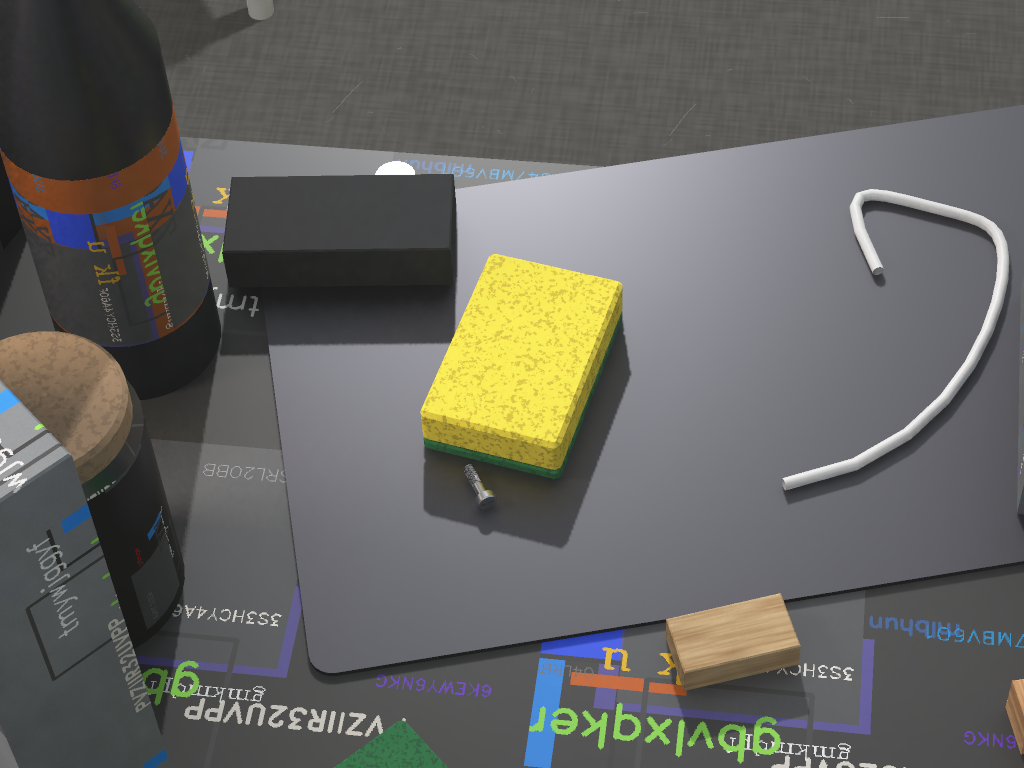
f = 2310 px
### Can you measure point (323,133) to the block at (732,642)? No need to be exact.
150 cm.

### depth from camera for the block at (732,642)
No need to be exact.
97 cm.

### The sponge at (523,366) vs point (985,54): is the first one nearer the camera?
Yes.

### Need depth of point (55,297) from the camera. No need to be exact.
104 cm.

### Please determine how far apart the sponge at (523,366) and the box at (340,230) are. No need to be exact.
12 cm.

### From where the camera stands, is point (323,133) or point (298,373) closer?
Point (298,373).

